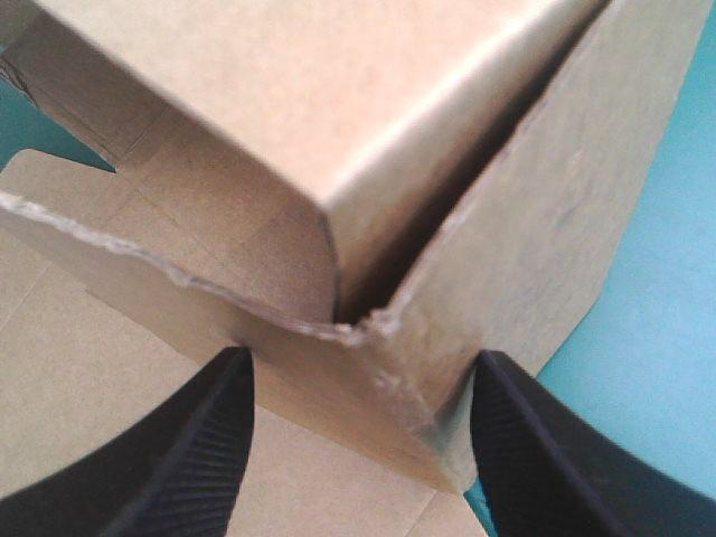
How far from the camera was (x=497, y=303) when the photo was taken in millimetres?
112

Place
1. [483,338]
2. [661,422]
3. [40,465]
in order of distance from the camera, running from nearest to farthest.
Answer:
1. [483,338]
2. [661,422]
3. [40,465]

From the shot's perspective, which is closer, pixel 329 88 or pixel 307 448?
pixel 329 88

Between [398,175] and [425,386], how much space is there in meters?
0.05

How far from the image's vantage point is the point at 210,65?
0.07 m

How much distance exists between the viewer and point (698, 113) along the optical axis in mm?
246

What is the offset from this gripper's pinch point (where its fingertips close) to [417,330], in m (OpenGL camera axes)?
(0.008, 0.019, 0.041)

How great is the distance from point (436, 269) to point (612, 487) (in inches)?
1.39

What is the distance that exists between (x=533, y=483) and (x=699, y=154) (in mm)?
211

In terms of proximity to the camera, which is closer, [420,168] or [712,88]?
[420,168]

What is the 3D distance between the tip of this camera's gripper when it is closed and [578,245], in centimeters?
7.1

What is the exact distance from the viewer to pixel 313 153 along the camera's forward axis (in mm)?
62

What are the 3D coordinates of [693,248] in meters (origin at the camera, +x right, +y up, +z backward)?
(0.140, -0.003, -0.232)

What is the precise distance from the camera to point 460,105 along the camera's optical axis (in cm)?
6.7

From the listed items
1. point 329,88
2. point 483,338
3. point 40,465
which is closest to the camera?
point 329,88

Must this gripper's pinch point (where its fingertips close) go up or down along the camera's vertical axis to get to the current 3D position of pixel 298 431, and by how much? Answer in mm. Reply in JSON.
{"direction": "down", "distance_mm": 57}

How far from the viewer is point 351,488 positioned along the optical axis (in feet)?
0.81

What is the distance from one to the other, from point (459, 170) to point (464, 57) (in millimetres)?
17

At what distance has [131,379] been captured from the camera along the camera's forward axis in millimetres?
301

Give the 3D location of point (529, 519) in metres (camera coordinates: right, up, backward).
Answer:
(0.027, -0.043, -0.087)

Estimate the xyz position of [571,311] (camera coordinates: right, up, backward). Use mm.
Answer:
(78, -25, -202)

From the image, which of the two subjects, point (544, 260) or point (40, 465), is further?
point (40, 465)

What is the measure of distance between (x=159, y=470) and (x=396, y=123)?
54 millimetres

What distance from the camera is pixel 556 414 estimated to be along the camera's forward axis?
0.09m

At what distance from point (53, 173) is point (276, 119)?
0.36 m

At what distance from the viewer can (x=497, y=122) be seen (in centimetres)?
7.7

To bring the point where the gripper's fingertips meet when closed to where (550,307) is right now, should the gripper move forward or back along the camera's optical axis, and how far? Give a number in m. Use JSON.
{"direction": "forward", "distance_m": 0.042}
